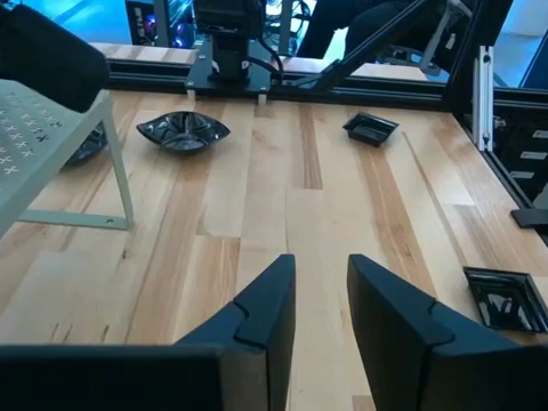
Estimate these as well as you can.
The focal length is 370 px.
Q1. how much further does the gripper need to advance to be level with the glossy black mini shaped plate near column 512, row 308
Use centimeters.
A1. The glossy black mini shaped plate near column 512, row 308 is 17.0 centimeters ahead.

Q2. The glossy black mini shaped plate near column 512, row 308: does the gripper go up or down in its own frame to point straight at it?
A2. To aim directly at the glossy black mini shaped plate near column 512, row 308, the end effector must shift, in its own frame, down.

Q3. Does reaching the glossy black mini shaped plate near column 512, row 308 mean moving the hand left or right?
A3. Hmm, right.

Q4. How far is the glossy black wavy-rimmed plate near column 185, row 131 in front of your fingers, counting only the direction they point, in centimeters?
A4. Roughly 36.4 centimeters ahead of the tips.

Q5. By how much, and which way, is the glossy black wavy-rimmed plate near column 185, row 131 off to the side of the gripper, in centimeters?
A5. For the glossy black wavy-rimmed plate near column 185, row 131: 14.1 centimeters left.

